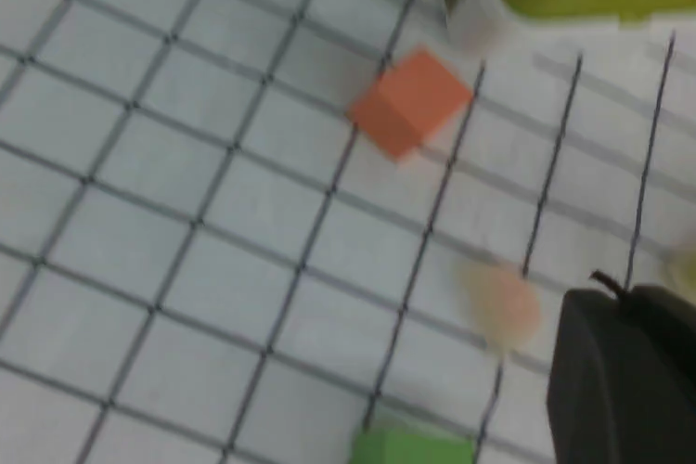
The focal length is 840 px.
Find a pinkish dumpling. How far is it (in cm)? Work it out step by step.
Pixel: (502, 305)
Opposite edges: (475, 260), (527, 342)
Apparent size = sqrt((527 - 475)^2 + (342 - 260)^2) = 97 px
Actual size: about 4.1 cm
Distance = focal length * actual size / apparent size = 840 * 4.1 / 97 = 35.5 cm
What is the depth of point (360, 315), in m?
0.349
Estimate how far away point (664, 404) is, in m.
0.089
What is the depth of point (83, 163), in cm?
34.2
